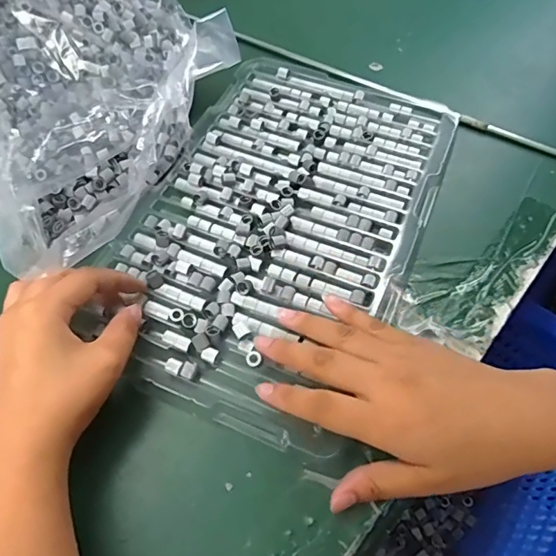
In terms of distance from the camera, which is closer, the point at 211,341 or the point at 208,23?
the point at 211,341

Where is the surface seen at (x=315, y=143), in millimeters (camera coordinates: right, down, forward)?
(31, -110, 395)

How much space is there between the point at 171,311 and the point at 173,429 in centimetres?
7.3

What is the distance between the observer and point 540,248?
0.347 meters

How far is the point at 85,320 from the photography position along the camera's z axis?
30.8 cm

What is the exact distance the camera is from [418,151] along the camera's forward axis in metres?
0.382

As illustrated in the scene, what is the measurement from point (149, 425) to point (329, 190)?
20.7 centimetres

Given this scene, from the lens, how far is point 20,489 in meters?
0.214

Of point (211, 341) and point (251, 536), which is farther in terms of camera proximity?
point (211, 341)

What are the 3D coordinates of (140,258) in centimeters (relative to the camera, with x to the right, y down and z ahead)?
(-9.6, -1.4, 33.8)

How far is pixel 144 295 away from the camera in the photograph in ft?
1.048

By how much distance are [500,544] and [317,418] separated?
0.234m

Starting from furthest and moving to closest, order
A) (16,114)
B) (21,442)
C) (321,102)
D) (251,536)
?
(321,102) > (16,114) > (251,536) > (21,442)

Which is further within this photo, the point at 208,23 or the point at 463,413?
the point at 208,23

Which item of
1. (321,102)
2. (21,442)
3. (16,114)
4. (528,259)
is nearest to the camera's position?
(21,442)

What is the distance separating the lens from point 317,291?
320 millimetres

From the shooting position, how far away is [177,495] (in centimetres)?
26.8

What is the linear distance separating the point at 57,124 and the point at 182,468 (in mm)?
279

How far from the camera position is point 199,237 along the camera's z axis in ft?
1.134

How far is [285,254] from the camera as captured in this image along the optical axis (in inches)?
13.31

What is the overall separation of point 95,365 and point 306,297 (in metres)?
0.135

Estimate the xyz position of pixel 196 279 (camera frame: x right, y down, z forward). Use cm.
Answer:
(-5.4, 0.1, 32.4)

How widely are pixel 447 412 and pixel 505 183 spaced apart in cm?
22.2
